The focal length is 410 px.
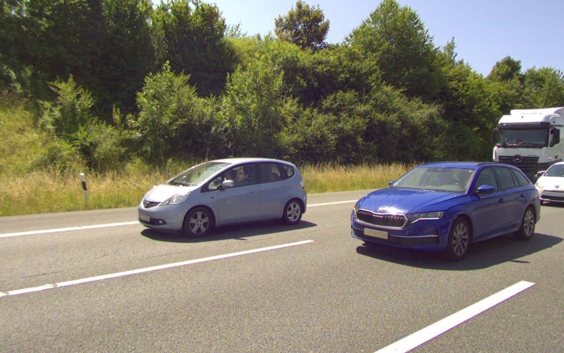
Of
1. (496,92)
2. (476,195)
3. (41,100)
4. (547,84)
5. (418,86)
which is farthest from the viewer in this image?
(547,84)

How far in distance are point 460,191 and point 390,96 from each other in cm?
2500

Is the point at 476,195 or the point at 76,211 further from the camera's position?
the point at 76,211

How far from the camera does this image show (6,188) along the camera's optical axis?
36.6 ft

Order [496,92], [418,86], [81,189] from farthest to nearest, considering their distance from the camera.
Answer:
[496,92]
[418,86]
[81,189]

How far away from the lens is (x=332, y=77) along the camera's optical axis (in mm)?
29089

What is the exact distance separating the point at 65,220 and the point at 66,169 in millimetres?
5845

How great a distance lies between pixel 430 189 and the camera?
22.4ft

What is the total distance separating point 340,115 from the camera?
2727cm

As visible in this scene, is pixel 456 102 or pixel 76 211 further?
pixel 456 102

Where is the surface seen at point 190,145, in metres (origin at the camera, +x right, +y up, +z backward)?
(-4.78, 1.54, -21.04)

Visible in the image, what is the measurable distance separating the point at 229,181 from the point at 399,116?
2338 centimetres

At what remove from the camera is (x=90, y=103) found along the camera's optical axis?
1792 centimetres

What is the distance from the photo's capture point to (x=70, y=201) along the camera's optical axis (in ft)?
38.8

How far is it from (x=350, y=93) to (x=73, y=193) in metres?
19.2

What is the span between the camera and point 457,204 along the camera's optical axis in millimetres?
6243

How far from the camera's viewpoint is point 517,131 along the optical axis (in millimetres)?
21002

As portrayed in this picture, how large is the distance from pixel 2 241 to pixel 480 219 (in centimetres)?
808

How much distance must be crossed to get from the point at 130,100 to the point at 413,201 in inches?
788

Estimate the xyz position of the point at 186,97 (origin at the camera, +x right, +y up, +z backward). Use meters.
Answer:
(-4.99, 3.95, -20.91)

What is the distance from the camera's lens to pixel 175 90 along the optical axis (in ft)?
66.9

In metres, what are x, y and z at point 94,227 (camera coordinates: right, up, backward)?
(-3.97, -1.03, -8.58)

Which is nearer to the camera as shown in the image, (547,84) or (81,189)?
(81,189)
